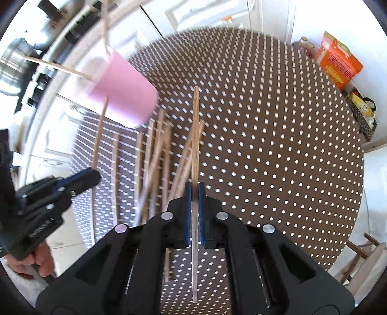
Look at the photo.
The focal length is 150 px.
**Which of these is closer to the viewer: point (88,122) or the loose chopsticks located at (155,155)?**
The loose chopsticks located at (155,155), by the look of it.

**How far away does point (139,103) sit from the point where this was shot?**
About 17.1 cm from the camera.

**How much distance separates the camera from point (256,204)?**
About 14.1 cm.

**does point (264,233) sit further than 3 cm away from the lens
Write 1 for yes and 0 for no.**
1

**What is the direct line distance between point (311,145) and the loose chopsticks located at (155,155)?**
My estimate is 18.9 cm.

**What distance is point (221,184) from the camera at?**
The camera is 15.5 cm from point (221,184).

